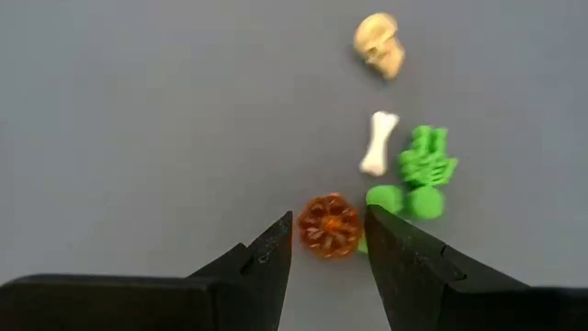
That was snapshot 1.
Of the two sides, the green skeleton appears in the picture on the right.
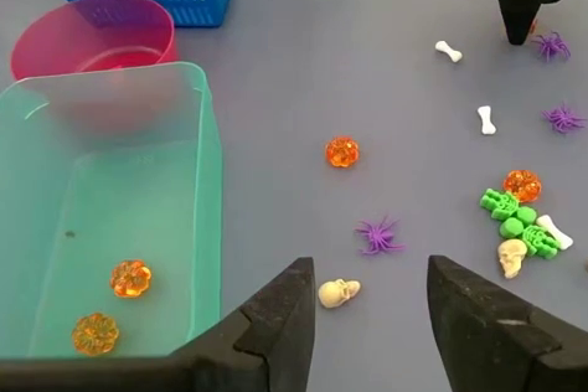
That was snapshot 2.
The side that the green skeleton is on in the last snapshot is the right.
